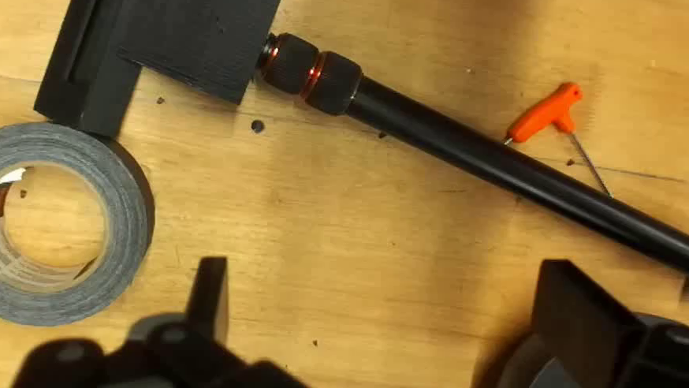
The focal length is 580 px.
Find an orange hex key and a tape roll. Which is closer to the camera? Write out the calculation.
Orange hex key: pixel (552, 113), depth ≈ 41.3 cm
Tape roll: pixel (37, 294), depth ≈ 35.9 cm
Depths: 35.9 < 41.3
Answer: tape roll
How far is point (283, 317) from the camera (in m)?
0.429
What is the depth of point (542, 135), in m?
0.427
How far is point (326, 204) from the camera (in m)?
0.419
